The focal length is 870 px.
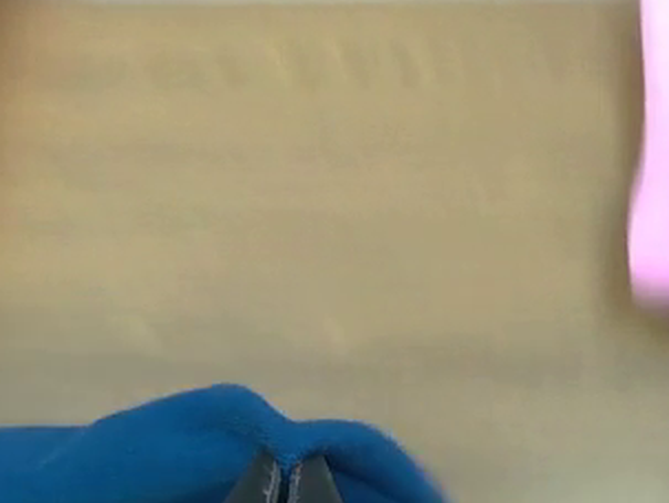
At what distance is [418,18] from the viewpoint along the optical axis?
53.6 cm

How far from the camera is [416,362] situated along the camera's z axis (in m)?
0.45

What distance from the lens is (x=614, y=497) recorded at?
0.40 metres

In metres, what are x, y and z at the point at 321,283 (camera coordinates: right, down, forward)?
(-0.007, 0.018, 0.472)

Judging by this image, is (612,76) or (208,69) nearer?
(612,76)

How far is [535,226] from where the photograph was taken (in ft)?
1.54

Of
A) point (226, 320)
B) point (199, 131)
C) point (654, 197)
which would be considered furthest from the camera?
point (199, 131)

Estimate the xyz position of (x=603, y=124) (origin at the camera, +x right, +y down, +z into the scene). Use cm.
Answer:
(14.8, -6.9, 48.8)

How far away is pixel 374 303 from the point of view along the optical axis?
46.2 centimetres

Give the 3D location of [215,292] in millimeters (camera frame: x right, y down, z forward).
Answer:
(-66, 23, 478)

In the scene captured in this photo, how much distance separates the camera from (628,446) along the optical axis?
0.41 metres

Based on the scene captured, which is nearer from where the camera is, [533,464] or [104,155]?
[533,464]

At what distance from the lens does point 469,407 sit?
1.416 feet

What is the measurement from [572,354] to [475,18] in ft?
0.70

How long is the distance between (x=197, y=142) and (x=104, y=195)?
0.206 feet

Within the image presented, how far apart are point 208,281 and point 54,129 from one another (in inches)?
5.88

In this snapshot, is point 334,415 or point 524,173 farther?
point 524,173

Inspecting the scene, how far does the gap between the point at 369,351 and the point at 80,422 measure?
6.28 inches

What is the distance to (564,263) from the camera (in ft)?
1.50

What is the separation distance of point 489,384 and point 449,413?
25 millimetres

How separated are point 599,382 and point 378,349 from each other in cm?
11.2

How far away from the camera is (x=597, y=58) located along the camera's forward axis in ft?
1.66

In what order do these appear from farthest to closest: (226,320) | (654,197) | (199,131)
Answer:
(199,131), (226,320), (654,197)
